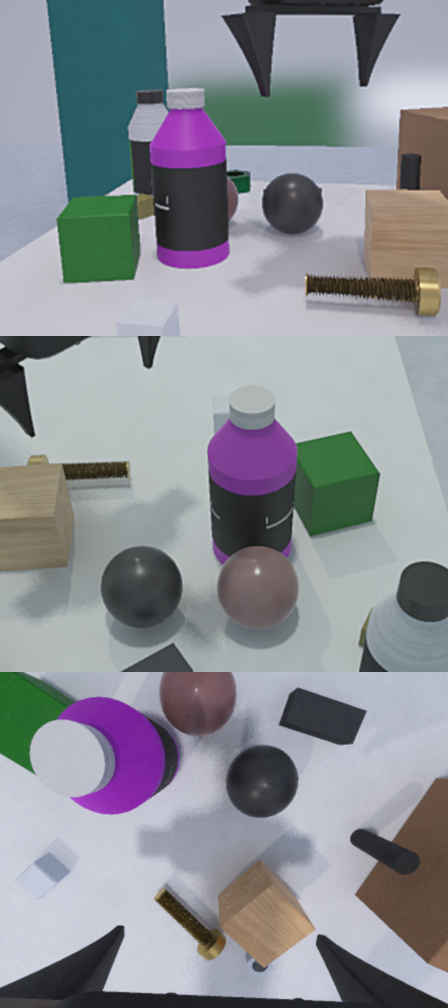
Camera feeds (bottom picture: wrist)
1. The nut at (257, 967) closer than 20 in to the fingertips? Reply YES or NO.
YES
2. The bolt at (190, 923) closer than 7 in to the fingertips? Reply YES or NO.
YES
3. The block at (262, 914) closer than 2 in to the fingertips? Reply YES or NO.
NO
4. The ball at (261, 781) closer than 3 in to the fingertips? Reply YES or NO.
NO
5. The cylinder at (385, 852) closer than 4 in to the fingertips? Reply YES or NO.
NO
